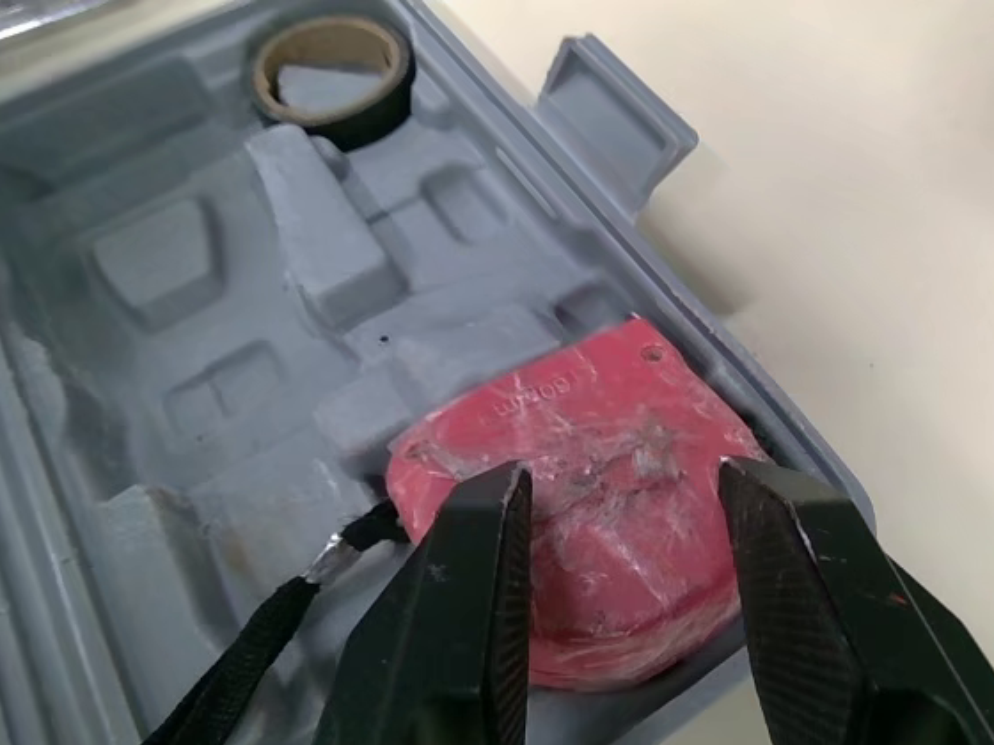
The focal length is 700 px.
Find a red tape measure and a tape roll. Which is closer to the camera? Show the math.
Red tape measure: pixel (616, 522), depth: about 10.5 cm
Tape roll: pixel (329, 73), depth: about 17.9 cm
Compare the depths: 10.5 < 17.9
Closer to the camera: red tape measure
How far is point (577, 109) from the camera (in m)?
0.15
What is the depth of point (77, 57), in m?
0.20
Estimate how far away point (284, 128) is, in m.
0.16
